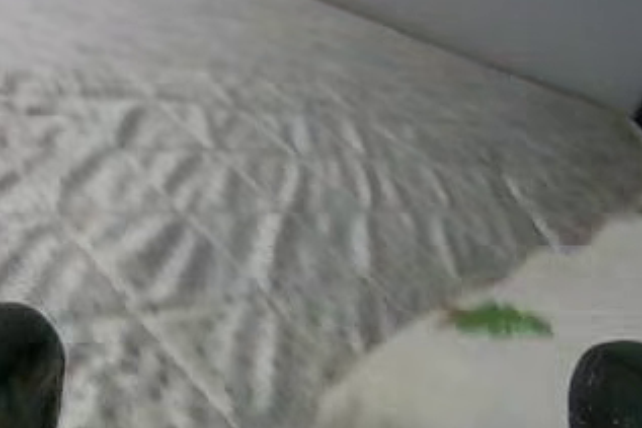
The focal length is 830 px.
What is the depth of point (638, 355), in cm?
9.4
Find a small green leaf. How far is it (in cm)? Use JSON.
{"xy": [499, 319], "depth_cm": 35.5}
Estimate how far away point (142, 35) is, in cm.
88.9
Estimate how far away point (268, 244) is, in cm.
59.2
